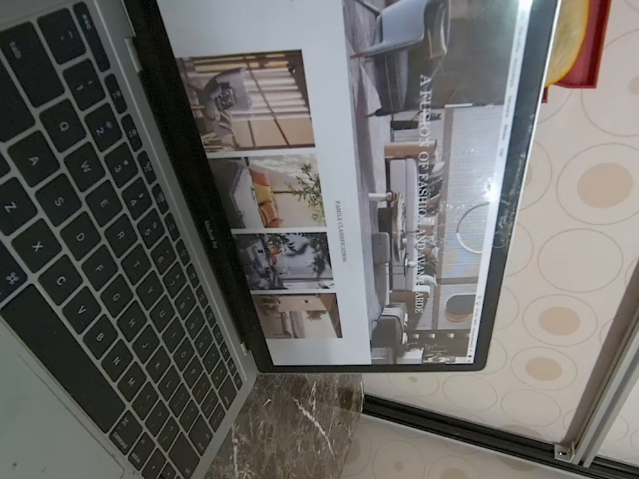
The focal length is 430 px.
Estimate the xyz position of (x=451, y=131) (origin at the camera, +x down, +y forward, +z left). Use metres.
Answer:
(-0.055, 0.237, -0.074)

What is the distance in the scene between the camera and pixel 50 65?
193 mm

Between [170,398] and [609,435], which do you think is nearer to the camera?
[170,398]

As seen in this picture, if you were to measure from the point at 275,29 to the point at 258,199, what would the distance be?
9.5 cm

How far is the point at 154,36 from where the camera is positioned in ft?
0.750

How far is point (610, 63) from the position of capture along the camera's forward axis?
0.426 meters

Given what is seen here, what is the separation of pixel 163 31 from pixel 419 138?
13.9 cm

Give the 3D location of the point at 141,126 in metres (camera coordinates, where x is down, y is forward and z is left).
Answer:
(-0.055, 0.241, 0.092)

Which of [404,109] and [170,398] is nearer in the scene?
[404,109]

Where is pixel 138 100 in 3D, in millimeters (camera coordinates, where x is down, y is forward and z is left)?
(-66, 236, 91)

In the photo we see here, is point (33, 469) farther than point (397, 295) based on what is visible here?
No

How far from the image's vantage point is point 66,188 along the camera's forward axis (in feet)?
0.674

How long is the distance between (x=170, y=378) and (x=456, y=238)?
204 millimetres

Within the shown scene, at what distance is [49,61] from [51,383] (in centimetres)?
13.1

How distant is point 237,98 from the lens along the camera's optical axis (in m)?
0.242

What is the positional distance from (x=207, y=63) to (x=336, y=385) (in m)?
0.528

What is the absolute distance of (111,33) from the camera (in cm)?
21.7

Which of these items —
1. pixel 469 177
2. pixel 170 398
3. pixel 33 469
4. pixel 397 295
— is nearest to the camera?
pixel 33 469

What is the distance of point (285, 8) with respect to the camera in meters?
0.213

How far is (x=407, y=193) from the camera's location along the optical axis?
0.263m

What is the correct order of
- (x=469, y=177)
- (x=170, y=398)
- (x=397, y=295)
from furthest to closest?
(x=397, y=295) > (x=170, y=398) > (x=469, y=177)

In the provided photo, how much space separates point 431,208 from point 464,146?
0.042 metres

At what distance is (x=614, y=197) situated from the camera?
49.6cm
